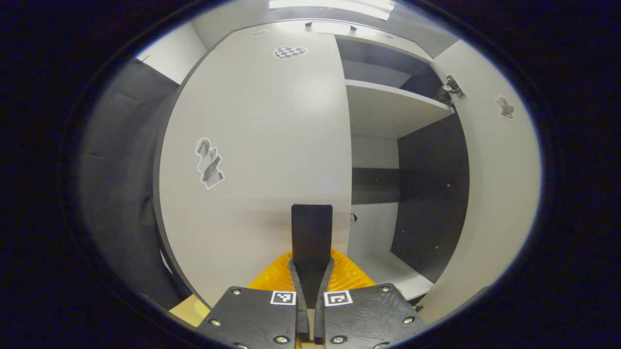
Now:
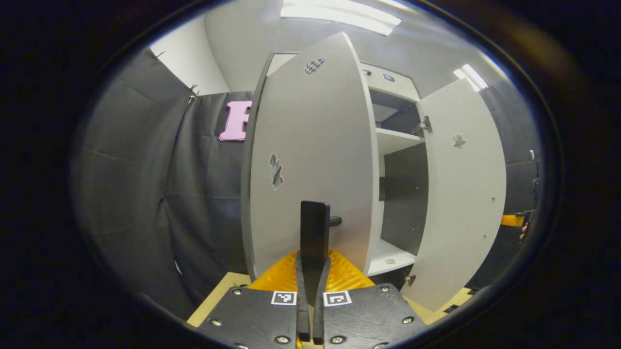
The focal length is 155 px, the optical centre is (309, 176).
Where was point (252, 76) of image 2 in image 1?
hidden
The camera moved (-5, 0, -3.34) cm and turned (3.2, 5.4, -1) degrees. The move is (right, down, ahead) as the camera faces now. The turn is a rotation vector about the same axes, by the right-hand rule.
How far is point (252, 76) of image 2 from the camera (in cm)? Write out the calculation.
Match in image 1: hidden, so can't triangulate
Depth ≈ 88.4 cm
